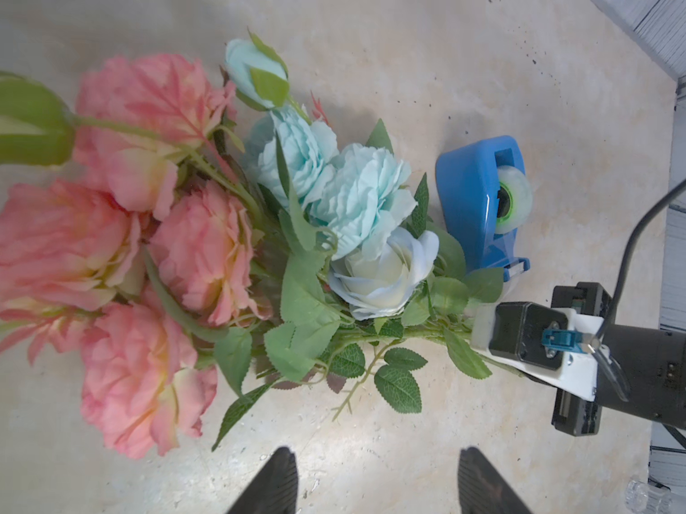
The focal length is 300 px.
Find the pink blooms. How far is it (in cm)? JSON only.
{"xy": [113, 262], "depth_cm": 11.0}
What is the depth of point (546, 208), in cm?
35.7
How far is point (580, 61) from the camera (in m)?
0.379
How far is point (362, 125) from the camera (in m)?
0.231
